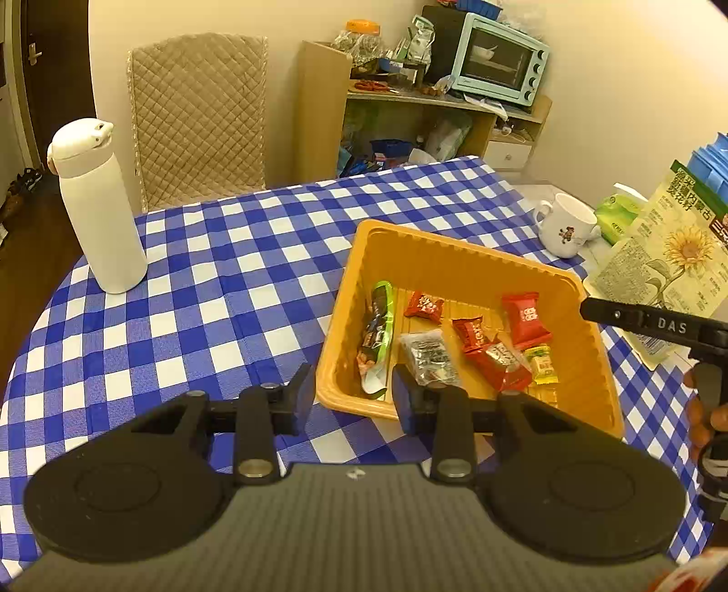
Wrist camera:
real distance the long green packet at (377, 329) to the quilted chair at (195, 118) (cm) = 93.3
camera range to the red packet at (526, 319) (cm) = 34.5
the small yellow-green candy at (541, 365) depth estimate (cm) = 31.8
depth of the quilted chair at (195, 118) (cm) = 85.8
depth at the orange tray at (455, 254) (cm) = 35.5
foreground pick, the silver packet at (427, 355) vs the white mug at (568, 225) = silver packet
